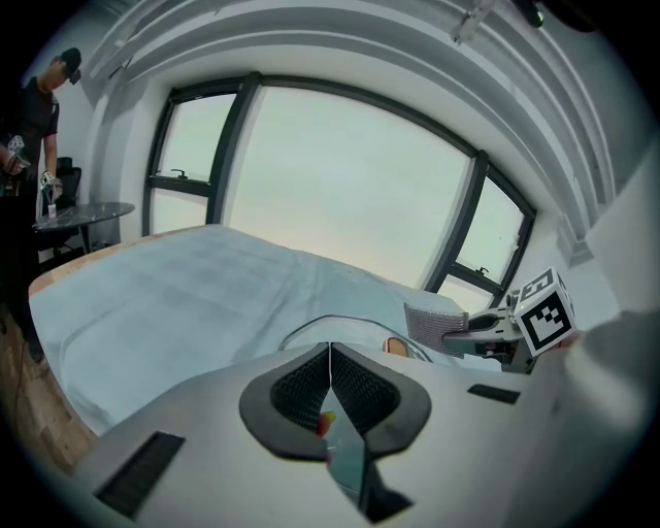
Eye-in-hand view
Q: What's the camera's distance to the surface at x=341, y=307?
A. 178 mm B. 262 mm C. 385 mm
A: C
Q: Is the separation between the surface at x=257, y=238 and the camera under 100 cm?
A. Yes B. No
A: A
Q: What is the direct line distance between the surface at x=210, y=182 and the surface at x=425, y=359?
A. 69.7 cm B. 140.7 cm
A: B
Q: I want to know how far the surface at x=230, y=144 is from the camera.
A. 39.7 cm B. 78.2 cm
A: B
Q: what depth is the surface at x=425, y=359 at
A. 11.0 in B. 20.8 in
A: A
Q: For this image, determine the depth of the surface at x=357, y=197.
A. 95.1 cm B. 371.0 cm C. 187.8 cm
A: A
